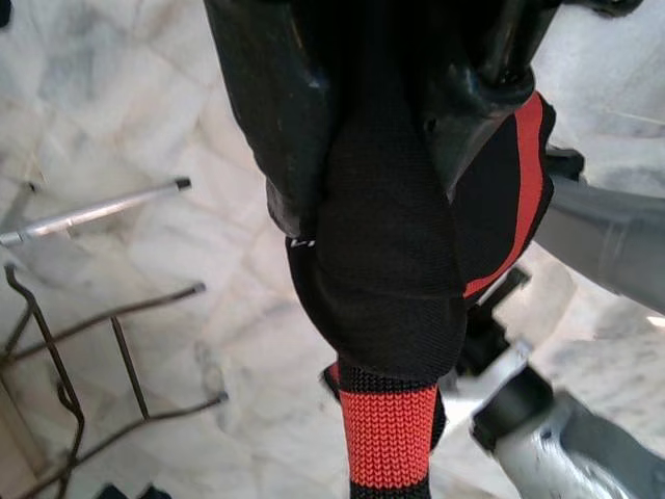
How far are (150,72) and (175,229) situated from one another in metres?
0.360

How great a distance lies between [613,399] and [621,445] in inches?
40.47

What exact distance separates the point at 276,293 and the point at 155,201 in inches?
14.83

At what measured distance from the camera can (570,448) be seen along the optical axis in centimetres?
25.8

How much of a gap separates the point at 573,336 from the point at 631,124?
0.503 m

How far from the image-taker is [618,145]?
2.611 ft

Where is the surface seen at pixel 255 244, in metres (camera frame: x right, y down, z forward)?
(-0.190, -0.028, 1.029)

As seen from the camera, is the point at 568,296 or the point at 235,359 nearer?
the point at 568,296

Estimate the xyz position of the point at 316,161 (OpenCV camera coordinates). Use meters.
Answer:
(-0.002, -0.014, 0.064)

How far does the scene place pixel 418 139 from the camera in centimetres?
5.9

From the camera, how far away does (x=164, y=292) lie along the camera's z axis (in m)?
1.135

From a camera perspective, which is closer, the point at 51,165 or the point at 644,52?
the point at 644,52

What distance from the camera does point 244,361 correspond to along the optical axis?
121.5cm

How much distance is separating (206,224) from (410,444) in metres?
1.004

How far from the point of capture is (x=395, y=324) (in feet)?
0.212

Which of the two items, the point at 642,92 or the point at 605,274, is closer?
the point at 605,274

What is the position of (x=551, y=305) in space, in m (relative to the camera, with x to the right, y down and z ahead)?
(0.519, 0.116, 0.980)

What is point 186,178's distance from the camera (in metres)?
0.976

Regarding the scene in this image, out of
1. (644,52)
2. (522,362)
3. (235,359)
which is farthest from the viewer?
(235,359)

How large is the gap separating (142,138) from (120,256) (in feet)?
1.099

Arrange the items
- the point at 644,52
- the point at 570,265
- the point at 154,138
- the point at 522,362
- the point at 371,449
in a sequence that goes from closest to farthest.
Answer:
the point at 371,449, the point at 522,362, the point at 570,265, the point at 644,52, the point at 154,138

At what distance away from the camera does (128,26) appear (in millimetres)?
862

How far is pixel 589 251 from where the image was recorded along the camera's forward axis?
0.344 m
